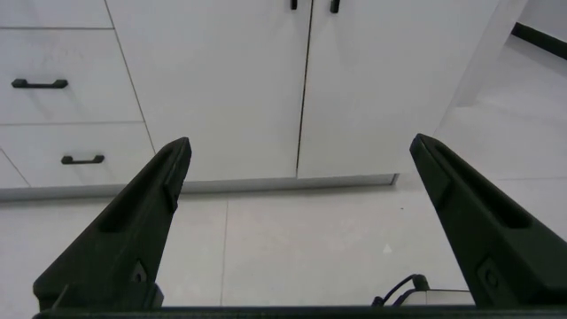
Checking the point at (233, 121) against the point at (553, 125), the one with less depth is the point at (233, 121).
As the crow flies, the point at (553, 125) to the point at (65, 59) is 185cm.
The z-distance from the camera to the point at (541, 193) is 107cm.
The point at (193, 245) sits 81cm from the camera.
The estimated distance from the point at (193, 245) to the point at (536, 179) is 126cm.
